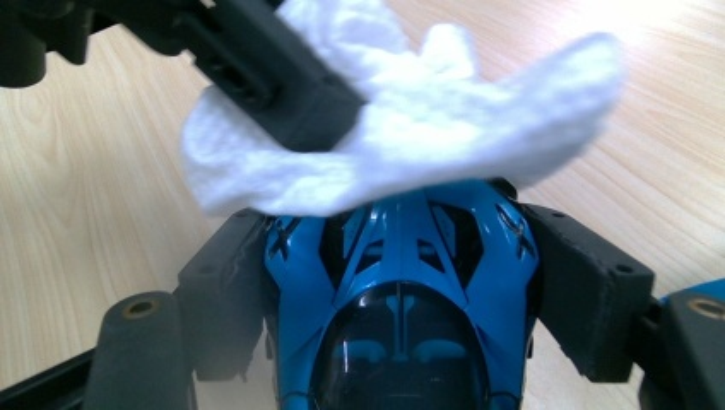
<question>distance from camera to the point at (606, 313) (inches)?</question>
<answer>It's 2.6 inches away.</answer>
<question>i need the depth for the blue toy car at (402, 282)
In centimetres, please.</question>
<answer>It's about 7.3 centimetres away.</answer>
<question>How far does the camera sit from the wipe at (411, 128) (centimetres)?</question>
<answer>Around 8.4 centimetres.</answer>
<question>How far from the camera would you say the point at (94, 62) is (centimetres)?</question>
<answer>That's 35.7 centimetres.</answer>
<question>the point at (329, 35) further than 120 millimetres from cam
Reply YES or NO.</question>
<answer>NO</answer>
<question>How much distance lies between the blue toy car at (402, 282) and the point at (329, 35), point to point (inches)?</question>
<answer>2.3 inches</answer>
